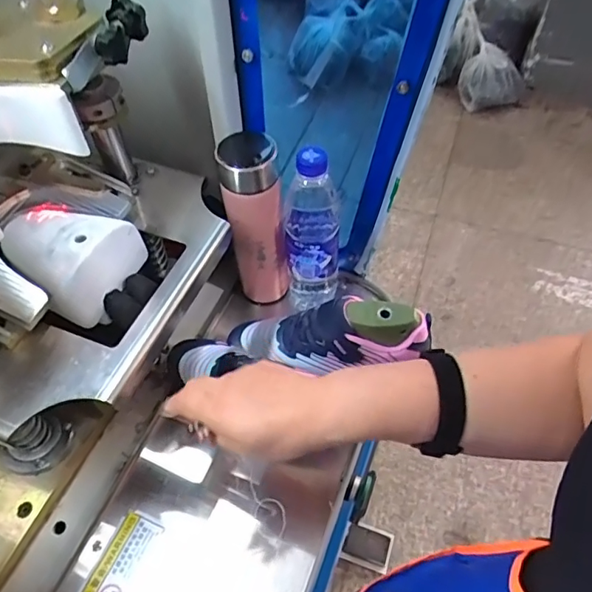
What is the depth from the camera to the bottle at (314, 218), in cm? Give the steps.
Edge pixels: (307, 145), (315, 306)
Real span across the view ≈ 18.9 cm
Apparent span = √((315 − 307)² + (306 − 145)²) = 161 px
Focal length ≈ 510 px
Distance = focal length × real span / apparent span = 510 × 18.9 / 161 = 59.9 cm
